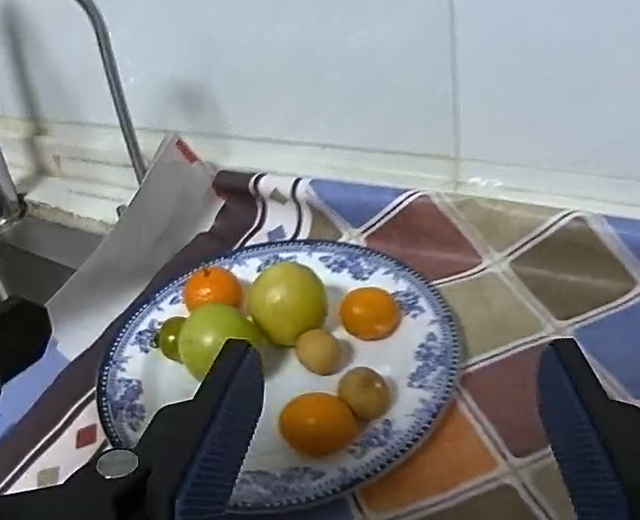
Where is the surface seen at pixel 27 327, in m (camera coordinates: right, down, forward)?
(-0.070, 0.017, 0.126)

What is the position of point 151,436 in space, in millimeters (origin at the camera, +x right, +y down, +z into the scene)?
(-29, 30, 93)

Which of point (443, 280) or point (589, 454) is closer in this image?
point (589, 454)

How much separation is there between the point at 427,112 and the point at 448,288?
0.12 meters

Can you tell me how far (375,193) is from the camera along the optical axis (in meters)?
0.42

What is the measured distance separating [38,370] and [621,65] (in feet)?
1.44

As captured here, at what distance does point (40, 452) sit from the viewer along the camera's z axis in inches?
12.48

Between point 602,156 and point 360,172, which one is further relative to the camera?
point 360,172

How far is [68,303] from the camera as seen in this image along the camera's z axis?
1.314ft

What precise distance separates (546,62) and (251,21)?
0.733 ft

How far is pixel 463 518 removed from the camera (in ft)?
0.83

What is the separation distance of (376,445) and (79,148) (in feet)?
1.60

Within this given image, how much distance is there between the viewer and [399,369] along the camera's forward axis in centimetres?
33.0

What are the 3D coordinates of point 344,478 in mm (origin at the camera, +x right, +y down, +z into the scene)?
(9, 106, 270)

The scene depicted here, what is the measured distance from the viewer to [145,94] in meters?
0.52

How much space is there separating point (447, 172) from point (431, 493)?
238mm

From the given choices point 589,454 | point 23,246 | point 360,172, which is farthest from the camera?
point 23,246

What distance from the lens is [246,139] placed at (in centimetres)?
49.2

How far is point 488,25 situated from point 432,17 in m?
0.04

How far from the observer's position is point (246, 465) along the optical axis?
0.29 metres

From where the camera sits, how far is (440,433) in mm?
295

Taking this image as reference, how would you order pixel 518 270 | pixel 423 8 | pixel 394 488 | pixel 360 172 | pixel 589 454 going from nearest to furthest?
pixel 589 454
pixel 394 488
pixel 423 8
pixel 518 270
pixel 360 172

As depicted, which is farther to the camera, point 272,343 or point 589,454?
point 272,343
